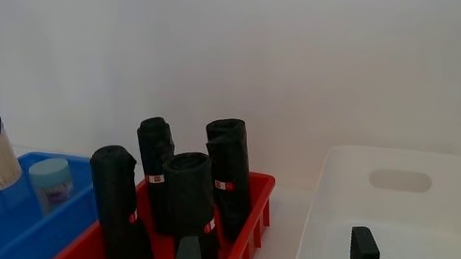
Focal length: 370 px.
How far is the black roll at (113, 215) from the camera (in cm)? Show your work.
Physical span ≈ 3.8 cm
Edges: (99, 218), (136, 212)
Span in pixels = √((136 - 99)² + (218 - 212)²) = 37 px
Distance = focal length × physical span / span in pixels = 370 × 3.8 / 37 = 38.0 cm
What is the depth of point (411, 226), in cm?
50.1
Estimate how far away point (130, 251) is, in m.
0.40
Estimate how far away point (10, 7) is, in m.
0.64
